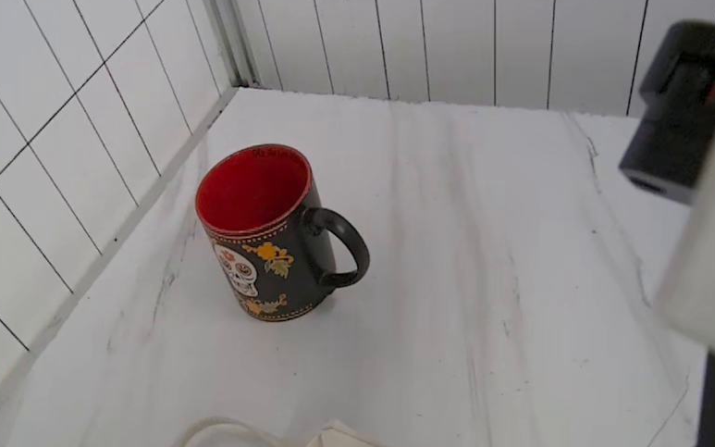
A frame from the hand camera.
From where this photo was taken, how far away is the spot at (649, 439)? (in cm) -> 44.0
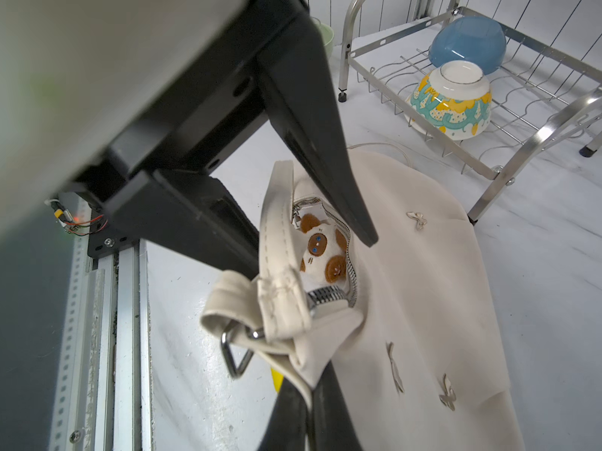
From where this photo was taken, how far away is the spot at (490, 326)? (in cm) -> 24.6
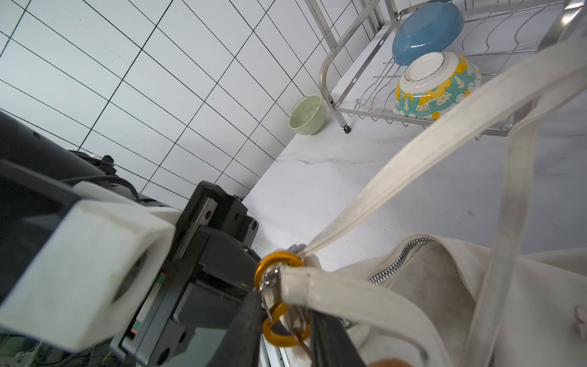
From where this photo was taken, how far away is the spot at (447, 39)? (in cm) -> 35.7
